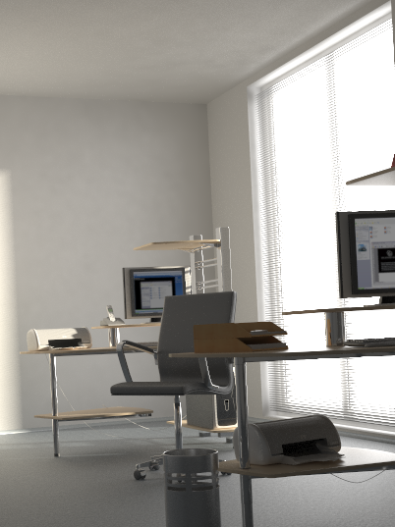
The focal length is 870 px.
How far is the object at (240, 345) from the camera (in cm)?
355.6
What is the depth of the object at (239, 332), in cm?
355.6
